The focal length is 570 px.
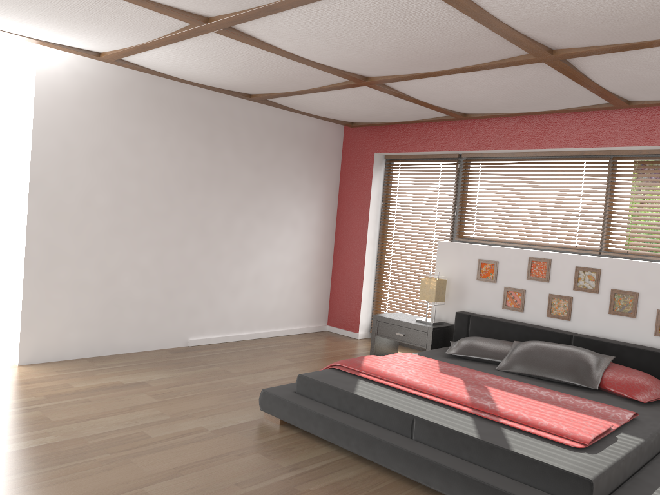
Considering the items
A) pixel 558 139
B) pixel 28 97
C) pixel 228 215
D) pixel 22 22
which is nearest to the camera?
pixel 22 22

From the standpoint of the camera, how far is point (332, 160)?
6626 mm

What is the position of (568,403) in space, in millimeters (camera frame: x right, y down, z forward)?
(1433, 934, 3431)

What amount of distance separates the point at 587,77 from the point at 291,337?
3.92 m

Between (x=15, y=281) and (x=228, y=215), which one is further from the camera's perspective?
(x=228, y=215)

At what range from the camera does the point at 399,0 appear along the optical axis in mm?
2684

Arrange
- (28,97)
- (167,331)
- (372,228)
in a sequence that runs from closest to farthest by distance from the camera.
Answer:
(28,97)
(167,331)
(372,228)

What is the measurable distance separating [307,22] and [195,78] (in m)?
1.75

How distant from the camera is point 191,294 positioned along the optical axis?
543 centimetres

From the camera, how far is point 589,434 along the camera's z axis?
9.36 ft

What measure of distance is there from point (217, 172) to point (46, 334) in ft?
6.82

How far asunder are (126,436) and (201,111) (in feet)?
10.3

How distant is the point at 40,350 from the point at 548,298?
4173 millimetres

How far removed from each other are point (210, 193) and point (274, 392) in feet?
8.06

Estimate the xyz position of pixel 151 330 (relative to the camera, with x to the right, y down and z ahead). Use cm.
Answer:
(-162, 75, 516)

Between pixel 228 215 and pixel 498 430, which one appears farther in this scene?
pixel 228 215

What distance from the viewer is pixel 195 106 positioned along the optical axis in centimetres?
528

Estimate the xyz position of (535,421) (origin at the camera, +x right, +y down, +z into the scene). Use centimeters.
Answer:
(108, 91, 299)

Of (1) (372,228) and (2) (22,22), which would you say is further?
(1) (372,228)

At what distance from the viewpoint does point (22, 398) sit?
3.68 m

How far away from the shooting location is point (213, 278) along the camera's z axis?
559 cm

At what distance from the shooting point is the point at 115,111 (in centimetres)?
474

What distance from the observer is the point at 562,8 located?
2.53 m
